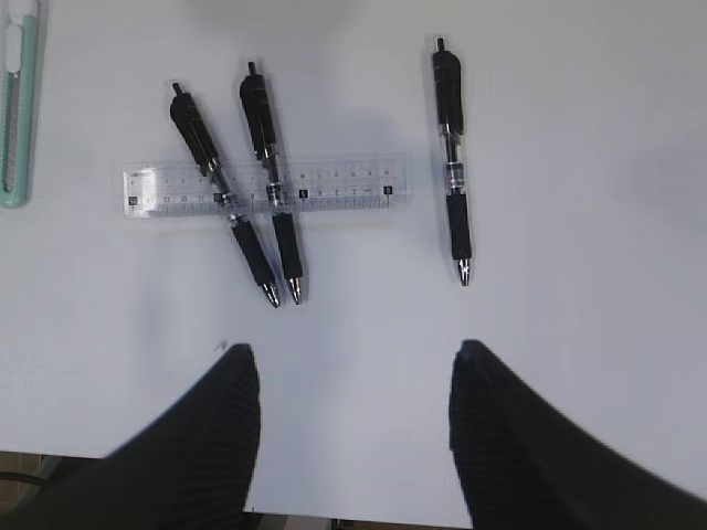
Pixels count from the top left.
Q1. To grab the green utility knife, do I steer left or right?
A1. left

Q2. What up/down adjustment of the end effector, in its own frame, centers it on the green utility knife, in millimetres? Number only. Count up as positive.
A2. 54

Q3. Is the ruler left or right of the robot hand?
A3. left

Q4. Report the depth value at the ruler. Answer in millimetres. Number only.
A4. 326

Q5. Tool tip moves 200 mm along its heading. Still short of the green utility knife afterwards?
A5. Yep

